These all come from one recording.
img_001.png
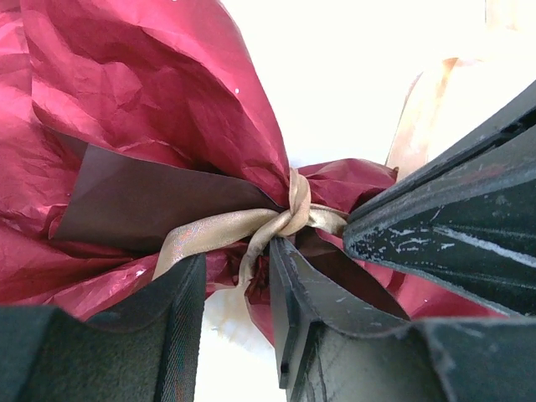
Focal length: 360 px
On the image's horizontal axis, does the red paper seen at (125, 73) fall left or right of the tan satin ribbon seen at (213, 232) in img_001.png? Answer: left
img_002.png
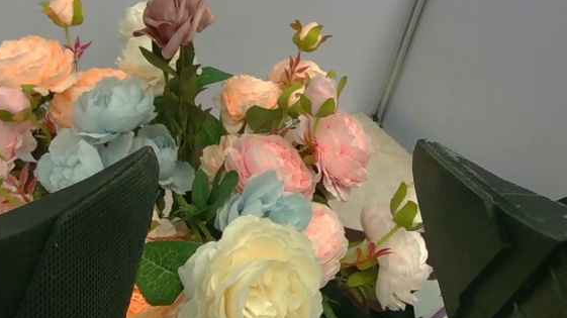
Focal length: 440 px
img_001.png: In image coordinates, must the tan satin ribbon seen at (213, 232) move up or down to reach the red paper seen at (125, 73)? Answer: up
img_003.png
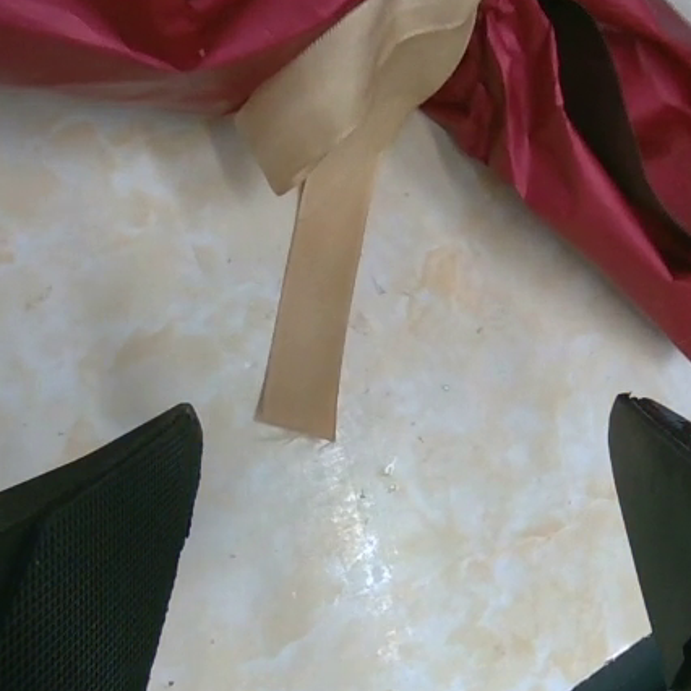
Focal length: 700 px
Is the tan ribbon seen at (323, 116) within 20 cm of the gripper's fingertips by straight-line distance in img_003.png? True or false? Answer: true
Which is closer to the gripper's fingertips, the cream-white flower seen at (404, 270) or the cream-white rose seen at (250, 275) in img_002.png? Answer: the cream-white rose
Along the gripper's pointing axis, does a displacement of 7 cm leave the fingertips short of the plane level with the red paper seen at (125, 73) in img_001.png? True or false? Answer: false
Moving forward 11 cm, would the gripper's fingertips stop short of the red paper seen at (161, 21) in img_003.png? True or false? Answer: false
